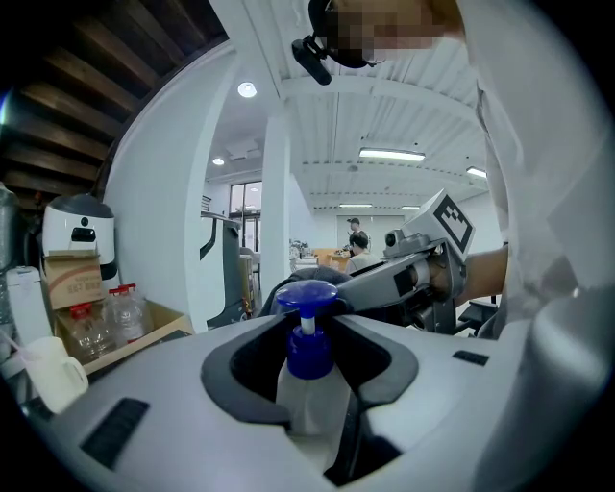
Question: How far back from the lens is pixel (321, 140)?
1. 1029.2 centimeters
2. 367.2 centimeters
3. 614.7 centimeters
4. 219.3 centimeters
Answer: 4. 219.3 centimeters

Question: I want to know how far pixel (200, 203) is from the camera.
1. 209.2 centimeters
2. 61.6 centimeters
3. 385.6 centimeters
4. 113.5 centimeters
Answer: 2. 61.6 centimeters

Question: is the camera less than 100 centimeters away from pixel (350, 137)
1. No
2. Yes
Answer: 1. No

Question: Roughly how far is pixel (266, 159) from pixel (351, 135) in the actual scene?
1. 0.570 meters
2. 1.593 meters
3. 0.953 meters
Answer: 2. 1.593 meters

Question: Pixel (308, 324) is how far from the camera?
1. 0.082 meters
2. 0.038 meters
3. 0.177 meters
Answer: 1. 0.082 meters

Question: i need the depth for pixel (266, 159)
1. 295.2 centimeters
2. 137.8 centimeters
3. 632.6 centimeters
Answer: 2. 137.8 centimeters

